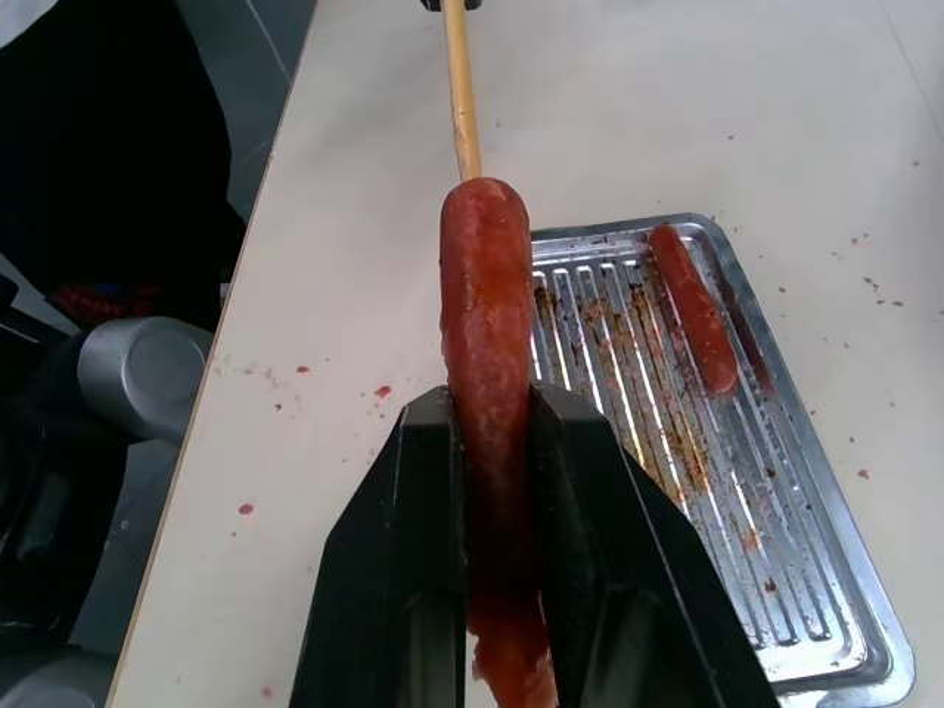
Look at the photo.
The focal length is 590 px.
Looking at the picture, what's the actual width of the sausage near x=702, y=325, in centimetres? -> roughly 1.6 cm
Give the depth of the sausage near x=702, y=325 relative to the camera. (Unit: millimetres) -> Approximately 259 mm.
